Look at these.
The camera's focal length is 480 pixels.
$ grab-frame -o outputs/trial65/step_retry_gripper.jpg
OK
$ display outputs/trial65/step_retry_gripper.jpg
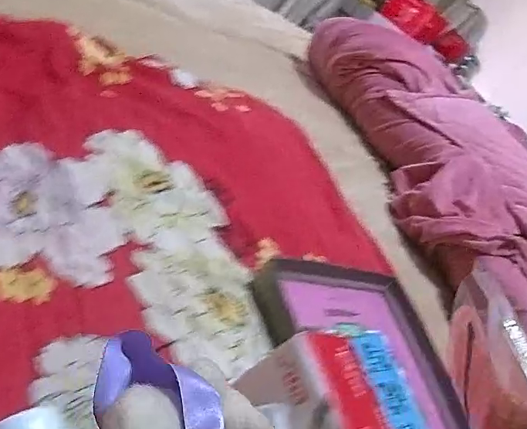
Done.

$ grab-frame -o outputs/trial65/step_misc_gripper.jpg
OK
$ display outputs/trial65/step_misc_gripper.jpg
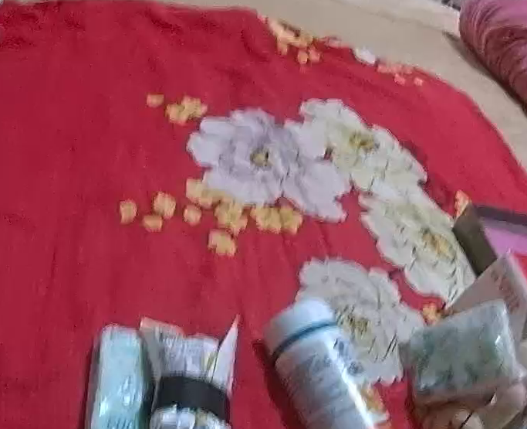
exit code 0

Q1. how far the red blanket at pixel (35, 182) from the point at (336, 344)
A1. 25.5 cm

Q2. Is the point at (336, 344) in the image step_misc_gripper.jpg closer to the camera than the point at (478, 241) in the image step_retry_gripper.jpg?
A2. yes

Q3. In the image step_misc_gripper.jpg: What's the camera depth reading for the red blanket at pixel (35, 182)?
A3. 34.5 cm

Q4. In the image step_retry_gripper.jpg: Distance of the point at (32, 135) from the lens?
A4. 42.4 cm

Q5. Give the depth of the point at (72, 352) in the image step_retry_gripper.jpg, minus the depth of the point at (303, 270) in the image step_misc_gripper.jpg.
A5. -8.3 cm

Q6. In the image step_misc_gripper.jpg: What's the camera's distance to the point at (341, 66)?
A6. 69.4 cm

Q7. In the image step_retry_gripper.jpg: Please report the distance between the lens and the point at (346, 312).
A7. 52.4 cm

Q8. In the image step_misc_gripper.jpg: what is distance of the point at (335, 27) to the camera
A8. 90.4 cm

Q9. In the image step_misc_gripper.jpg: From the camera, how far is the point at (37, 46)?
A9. 50.3 cm

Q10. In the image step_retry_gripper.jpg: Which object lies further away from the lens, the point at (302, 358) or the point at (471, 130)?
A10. the point at (471, 130)

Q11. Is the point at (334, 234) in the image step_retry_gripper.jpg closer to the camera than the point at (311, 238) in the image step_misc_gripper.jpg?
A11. no

